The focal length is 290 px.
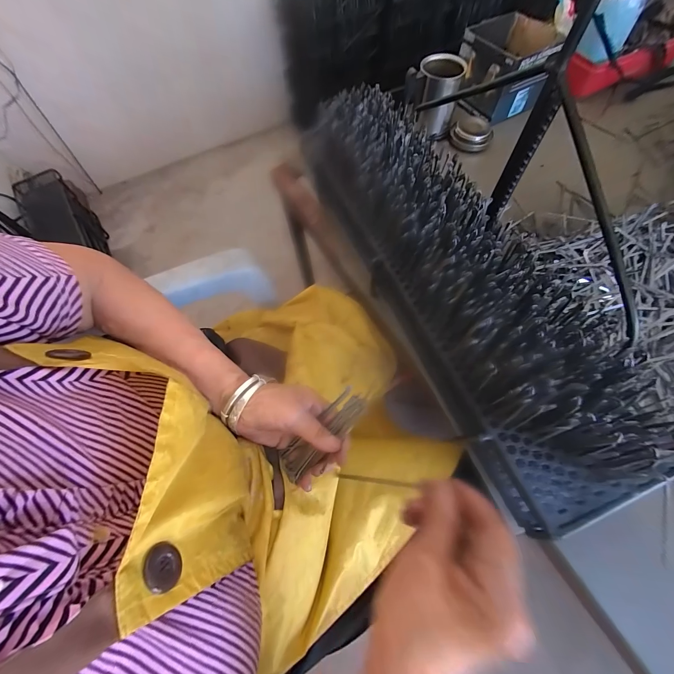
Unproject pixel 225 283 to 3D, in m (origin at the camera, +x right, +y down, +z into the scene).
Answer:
(-0.153, -0.074, 0.402)

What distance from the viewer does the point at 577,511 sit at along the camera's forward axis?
0.775 feet

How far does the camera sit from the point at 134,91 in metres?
1.067

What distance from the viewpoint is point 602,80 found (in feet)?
1.837

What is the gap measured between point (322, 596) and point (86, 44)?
5.128 ft

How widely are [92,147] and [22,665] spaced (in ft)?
5.679

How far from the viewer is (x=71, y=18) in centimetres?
86.8

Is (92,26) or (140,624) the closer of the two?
(140,624)

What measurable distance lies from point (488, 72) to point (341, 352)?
22.71 inches

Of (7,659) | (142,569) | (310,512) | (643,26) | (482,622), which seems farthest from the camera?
(643,26)

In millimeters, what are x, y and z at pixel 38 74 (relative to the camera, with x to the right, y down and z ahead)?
(-1031, -907, 1014)

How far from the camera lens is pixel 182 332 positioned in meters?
0.287

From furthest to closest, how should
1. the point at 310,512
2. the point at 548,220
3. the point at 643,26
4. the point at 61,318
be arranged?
the point at 643,26 > the point at 548,220 > the point at 310,512 > the point at 61,318

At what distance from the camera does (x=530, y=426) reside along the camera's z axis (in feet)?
0.867

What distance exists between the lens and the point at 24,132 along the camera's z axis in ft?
2.927

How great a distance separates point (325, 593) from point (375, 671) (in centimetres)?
15.0

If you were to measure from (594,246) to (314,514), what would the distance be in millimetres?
504

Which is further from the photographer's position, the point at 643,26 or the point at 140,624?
the point at 643,26

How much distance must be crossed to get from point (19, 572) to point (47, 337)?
0.170m

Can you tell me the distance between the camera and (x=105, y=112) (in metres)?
1.140

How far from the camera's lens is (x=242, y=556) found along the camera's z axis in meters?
0.221

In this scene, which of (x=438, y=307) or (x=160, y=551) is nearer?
(x=160, y=551)

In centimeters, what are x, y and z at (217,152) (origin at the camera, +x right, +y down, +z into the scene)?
(-53.6, -82.7, 131.2)
